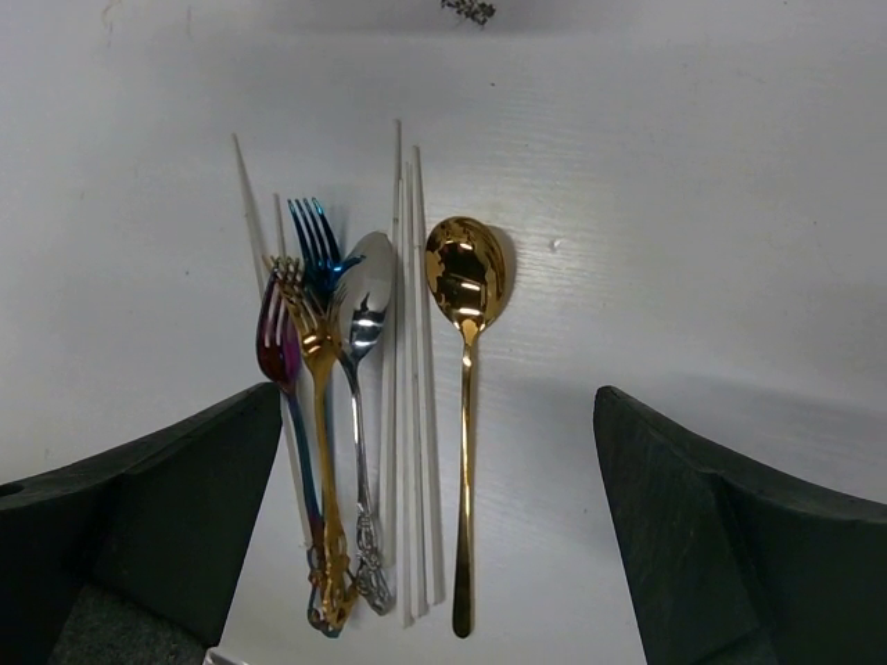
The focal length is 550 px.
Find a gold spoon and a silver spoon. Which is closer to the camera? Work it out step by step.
Gold spoon: at (466, 270), depth ≈ 24.5 cm
Silver spoon: at (362, 297), depth ≈ 28.2 cm
Compare the depths: 24.5 < 28.2
Closer: gold spoon
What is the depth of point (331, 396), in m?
0.296
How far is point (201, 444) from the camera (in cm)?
10.4
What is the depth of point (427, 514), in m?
0.280
